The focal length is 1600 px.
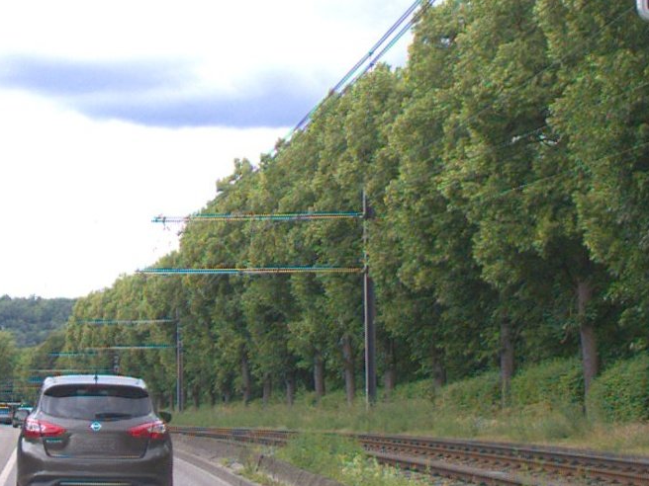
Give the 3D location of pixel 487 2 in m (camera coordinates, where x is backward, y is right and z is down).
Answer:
(-42.80, 4.19, -5.94)

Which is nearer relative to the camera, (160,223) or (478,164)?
(478,164)

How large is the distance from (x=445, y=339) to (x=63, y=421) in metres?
41.3

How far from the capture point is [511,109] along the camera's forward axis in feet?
136

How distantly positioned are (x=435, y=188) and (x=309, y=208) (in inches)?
920

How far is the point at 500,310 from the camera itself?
49.3m

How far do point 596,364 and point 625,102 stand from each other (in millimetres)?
10948

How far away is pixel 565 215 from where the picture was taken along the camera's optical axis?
136 feet

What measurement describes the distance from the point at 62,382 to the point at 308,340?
197 feet

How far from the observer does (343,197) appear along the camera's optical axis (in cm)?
6627

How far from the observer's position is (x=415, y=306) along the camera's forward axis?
2303 inches

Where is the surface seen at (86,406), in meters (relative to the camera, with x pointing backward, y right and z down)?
(-16.97, -2.55, 1.68)

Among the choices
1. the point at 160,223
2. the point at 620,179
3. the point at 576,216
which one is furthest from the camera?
the point at 160,223

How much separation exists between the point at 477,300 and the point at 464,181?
8.00 m

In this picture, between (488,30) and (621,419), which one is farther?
(488,30)

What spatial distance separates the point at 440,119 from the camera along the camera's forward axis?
4938cm

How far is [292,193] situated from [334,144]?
323 inches

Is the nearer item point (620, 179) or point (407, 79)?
point (620, 179)

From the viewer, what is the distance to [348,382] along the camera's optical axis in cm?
7411

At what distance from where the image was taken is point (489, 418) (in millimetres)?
48606

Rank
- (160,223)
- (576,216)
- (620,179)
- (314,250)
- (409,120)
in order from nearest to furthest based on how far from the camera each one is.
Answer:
1. (620,179)
2. (576,216)
3. (409,120)
4. (160,223)
5. (314,250)

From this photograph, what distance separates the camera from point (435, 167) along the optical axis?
1959 inches

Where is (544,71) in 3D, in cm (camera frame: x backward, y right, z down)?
(-4253, 564, -419)
